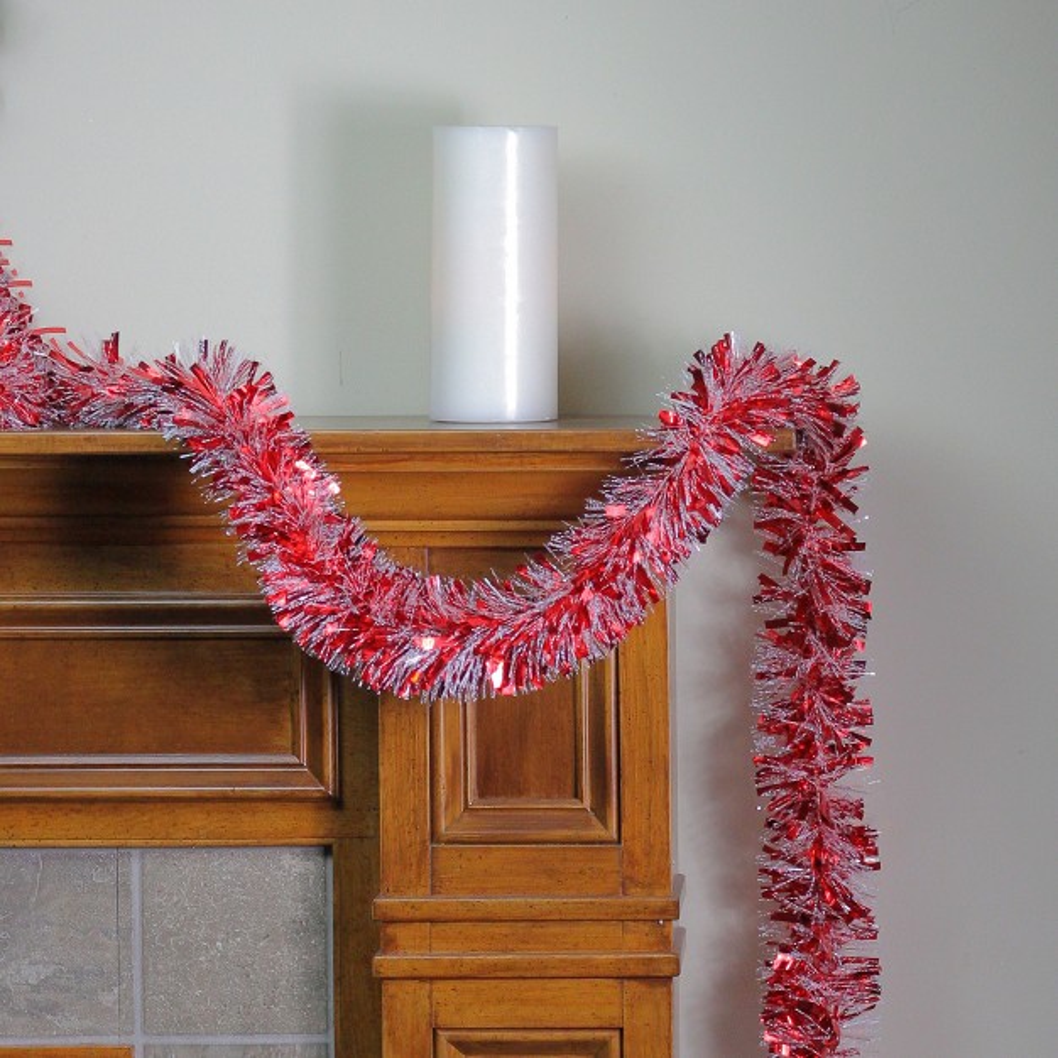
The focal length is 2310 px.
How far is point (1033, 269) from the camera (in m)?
1.977
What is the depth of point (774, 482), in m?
1.858
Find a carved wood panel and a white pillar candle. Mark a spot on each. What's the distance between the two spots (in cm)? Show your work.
Carved wood panel: at (526, 751), depth ≈ 172.8 cm
White pillar candle: at (494, 276), depth ≈ 178.9 cm
Difference in the image plane ≈ 36.3 cm
Depth difference = 178.9 - 172.8 = 6.1 cm
Total distance = √(difference in the image plane² + depth difference²) = √(36.3² + 6.1²) = 36.8 cm
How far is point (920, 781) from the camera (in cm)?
200.9
